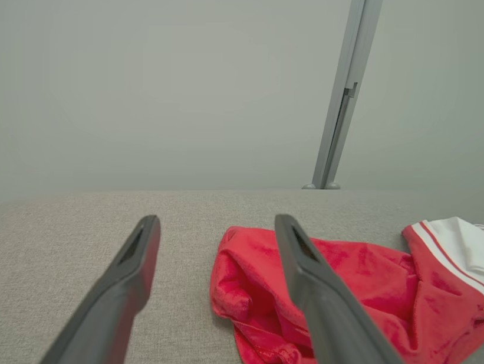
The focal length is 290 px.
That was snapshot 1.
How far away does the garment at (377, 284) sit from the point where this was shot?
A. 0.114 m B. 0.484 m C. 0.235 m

C. 0.235 m

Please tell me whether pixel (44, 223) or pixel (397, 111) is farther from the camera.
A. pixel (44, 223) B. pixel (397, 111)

B. pixel (397, 111)

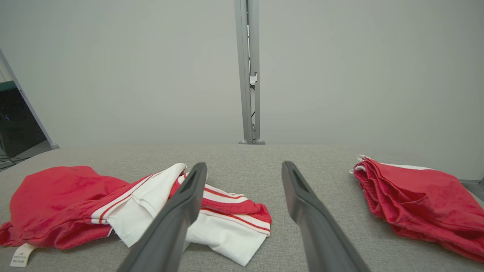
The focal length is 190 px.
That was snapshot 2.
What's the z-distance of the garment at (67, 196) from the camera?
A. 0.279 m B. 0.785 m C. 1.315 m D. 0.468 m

A. 0.279 m

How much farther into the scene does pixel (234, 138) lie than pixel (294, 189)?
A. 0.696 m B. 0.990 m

A. 0.696 m

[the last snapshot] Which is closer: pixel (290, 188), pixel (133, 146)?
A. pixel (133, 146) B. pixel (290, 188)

B. pixel (290, 188)

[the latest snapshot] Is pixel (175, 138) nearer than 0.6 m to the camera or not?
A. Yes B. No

B. No

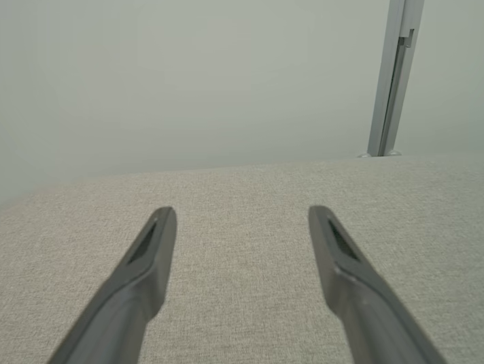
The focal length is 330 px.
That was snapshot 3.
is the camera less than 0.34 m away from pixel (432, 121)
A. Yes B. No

B. No

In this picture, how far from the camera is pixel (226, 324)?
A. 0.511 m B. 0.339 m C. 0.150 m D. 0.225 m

D. 0.225 m

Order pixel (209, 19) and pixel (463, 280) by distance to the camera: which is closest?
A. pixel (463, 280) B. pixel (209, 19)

A. pixel (463, 280)

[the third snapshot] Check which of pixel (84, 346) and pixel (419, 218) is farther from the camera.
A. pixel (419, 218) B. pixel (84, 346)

A. pixel (419, 218)

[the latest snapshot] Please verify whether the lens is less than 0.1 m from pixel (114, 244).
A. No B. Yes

A. No

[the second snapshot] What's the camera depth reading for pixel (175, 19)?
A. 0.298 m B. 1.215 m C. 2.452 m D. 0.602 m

D. 0.602 m

